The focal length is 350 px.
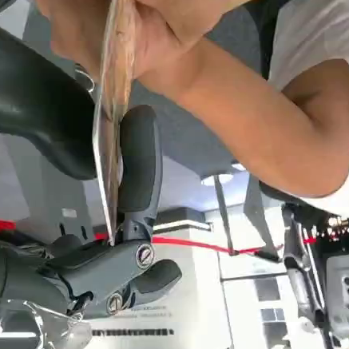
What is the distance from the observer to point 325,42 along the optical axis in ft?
1.891

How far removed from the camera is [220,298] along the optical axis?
5.059 metres

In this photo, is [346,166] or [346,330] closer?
[346,166]

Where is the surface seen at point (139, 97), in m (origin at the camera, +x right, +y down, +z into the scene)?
(-0.222, -0.473, 2.120)

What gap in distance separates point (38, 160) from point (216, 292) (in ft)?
14.642

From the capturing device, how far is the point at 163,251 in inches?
199.09

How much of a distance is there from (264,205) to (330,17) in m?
2.895

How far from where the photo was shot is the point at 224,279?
5229 millimetres

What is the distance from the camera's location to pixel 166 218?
17.194 feet

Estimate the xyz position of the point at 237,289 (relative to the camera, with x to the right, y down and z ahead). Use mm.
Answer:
(869, 1646, 5111)

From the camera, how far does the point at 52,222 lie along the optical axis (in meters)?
0.984

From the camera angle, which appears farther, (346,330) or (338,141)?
(346,330)

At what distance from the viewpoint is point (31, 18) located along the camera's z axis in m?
1.257

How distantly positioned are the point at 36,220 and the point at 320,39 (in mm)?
827

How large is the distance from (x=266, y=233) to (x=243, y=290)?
7.027ft

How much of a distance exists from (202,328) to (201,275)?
68.4 centimetres

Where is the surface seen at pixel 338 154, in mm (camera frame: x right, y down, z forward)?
(216, -26, 510)

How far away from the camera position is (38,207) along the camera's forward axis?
99.4 cm

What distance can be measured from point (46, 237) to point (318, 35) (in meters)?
0.795

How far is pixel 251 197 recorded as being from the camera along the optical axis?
134.14 inches
